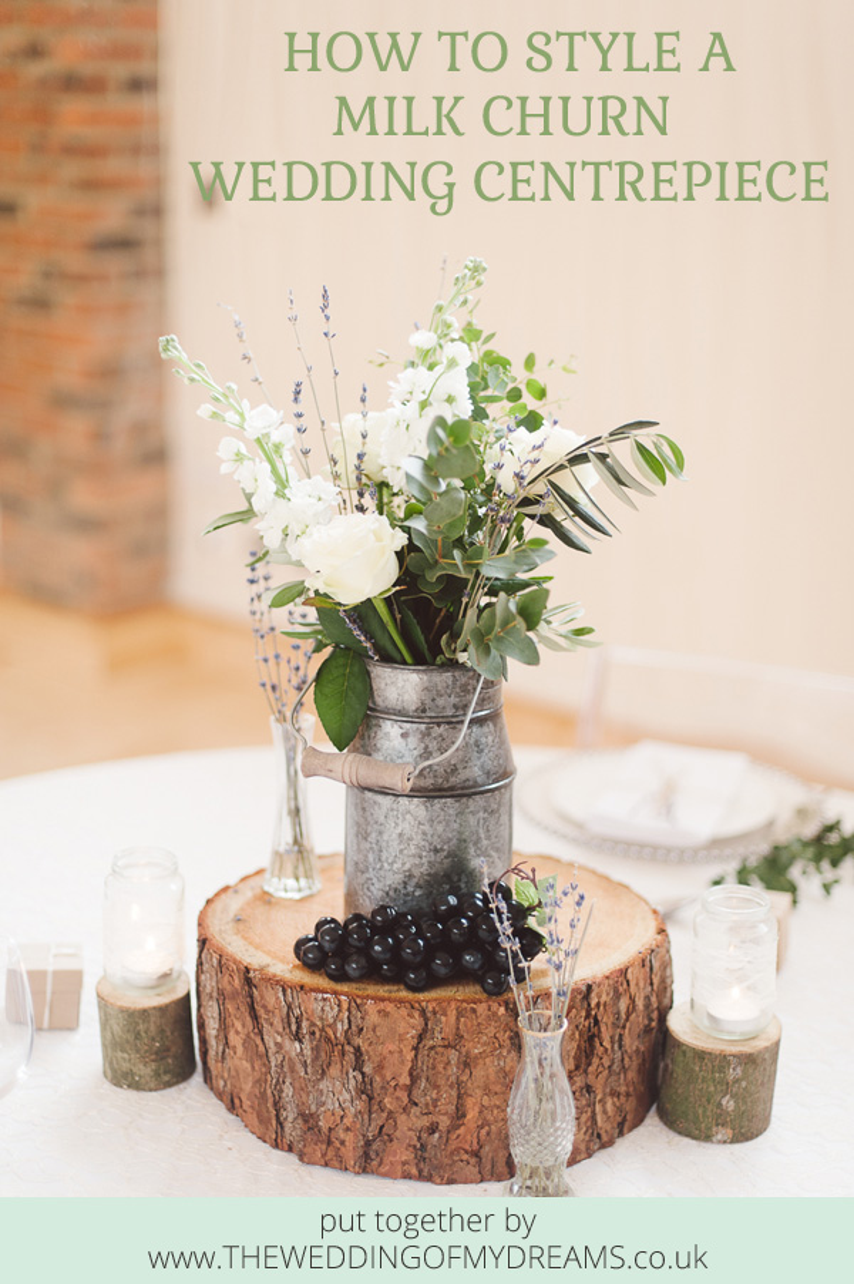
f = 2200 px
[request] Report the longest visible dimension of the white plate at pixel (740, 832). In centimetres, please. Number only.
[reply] 25.7
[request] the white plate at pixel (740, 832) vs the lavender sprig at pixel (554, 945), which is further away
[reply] white plate
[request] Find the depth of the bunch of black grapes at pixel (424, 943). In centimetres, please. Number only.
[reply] 136.4
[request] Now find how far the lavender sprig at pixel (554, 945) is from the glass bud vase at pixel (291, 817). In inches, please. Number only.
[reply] 10.0
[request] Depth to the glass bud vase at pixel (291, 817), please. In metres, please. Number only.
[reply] 1.515
